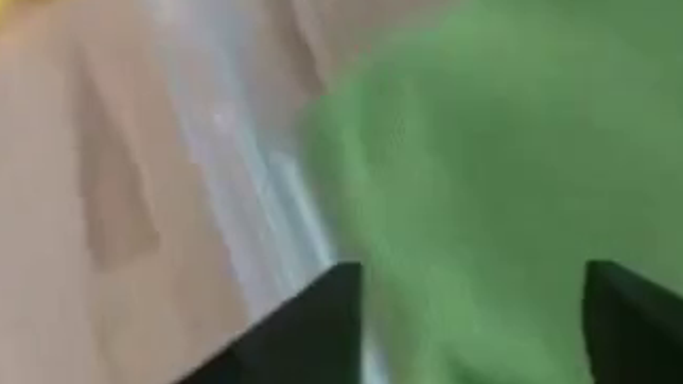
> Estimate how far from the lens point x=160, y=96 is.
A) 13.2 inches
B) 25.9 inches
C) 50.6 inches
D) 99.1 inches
A) 13.2 inches
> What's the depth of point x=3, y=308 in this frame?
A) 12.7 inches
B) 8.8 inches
A) 12.7 inches
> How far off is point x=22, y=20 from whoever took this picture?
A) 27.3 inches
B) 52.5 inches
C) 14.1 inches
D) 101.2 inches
C) 14.1 inches
